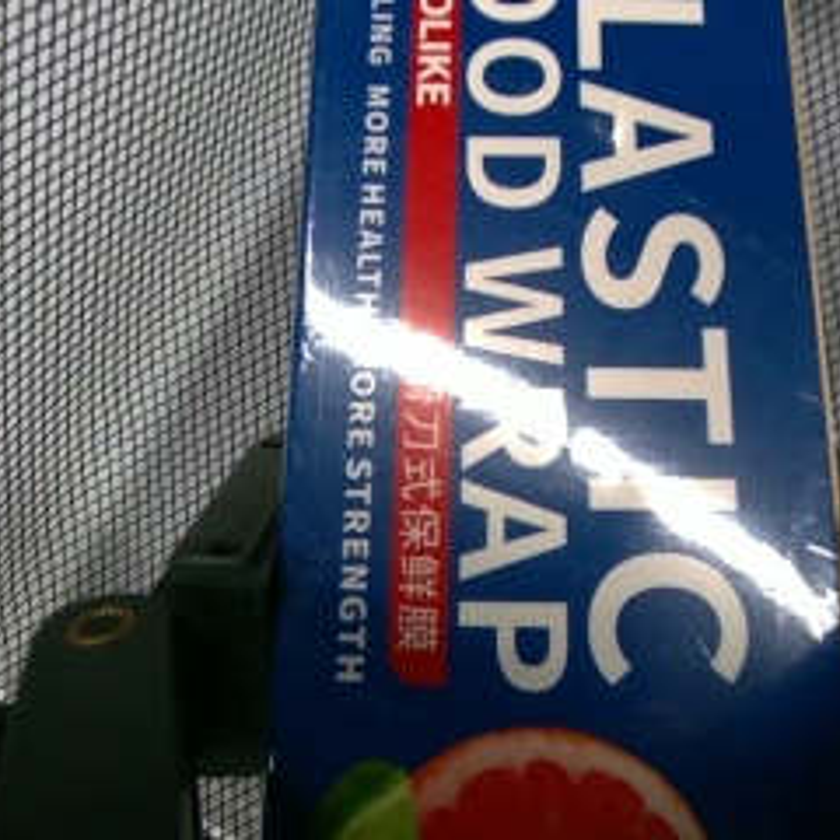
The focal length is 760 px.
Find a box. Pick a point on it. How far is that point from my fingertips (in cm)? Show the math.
Where the fingertips would meet: at (527, 464), depth ≈ 11.2 cm
Box: at (558, 666), depth ≈ 5.9 cm
Ahead = object depth - fingertip depth = 5.9 - 11.2 = -5.3 cm
Right of the fingertips ≈ -0.2 cm
Down from the fingertips ≈ 1.3 cm
Total distance = √(ahead² + right² + down²) = √((-5.3)² + (-0.2)² + 1.3²) = 5.5 cm
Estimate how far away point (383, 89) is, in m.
0.07
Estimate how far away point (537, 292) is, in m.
0.06
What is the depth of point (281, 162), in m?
0.21
